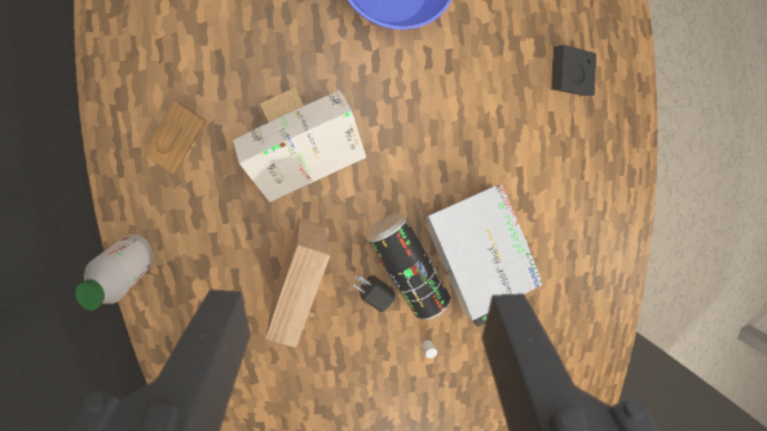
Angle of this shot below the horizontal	72°
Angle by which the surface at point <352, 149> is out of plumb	45°
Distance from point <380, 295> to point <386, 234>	84 mm
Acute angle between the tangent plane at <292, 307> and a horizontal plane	0°
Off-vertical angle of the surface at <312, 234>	0°
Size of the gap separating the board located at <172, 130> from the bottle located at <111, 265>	97 mm
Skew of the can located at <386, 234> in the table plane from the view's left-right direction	60°
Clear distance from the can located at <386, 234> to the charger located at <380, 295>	6 mm
